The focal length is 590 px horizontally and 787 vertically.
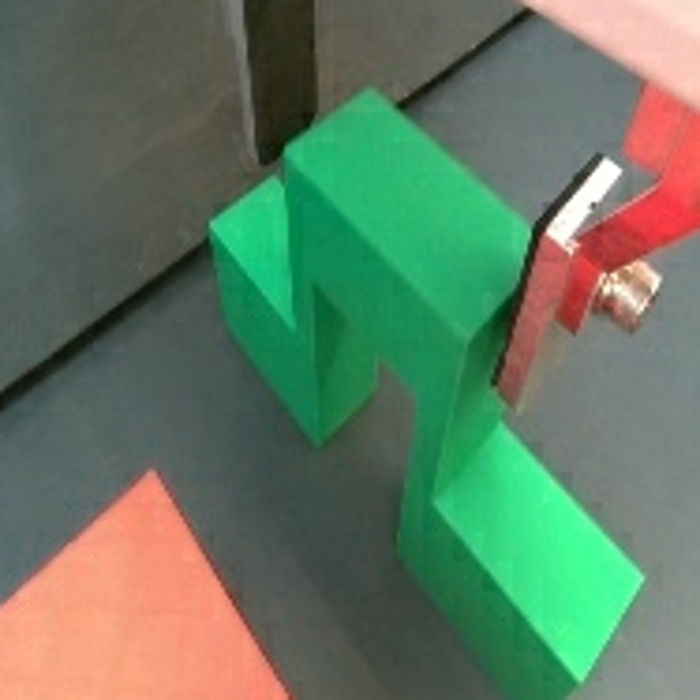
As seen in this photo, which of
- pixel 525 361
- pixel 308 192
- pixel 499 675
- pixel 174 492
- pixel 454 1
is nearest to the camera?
pixel 525 361

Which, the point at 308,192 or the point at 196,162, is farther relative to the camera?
the point at 196,162

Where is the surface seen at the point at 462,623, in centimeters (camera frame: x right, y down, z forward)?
(3.6, 6.5, 18.6)

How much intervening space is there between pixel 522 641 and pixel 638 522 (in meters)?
0.079

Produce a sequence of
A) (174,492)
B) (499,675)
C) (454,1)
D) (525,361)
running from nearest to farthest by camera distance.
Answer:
(525,361), (499,675), (174,492), (454,1)

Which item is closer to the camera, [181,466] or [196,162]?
[181,466]

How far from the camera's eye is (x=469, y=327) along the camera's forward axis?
0.399 ft

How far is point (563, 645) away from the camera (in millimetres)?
146

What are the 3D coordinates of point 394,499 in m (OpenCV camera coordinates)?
(0.016, 0.041, 0.213)

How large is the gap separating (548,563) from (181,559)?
9.6 cm

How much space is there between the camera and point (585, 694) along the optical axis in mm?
183

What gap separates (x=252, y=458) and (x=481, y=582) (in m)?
0.095

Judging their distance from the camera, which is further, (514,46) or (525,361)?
(514,46)

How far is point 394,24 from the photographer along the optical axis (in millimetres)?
302

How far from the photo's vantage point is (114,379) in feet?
0.772

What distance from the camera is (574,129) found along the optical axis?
0.313 meters

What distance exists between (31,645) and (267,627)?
0.076 m

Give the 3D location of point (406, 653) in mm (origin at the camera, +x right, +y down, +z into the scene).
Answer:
(18, 74, 189)

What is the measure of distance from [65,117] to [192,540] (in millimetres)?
149

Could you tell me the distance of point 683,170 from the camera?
0.283 ft

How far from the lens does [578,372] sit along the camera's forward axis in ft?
0.788

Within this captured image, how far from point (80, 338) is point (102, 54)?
0.087 meters

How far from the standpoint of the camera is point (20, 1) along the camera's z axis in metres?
0.217
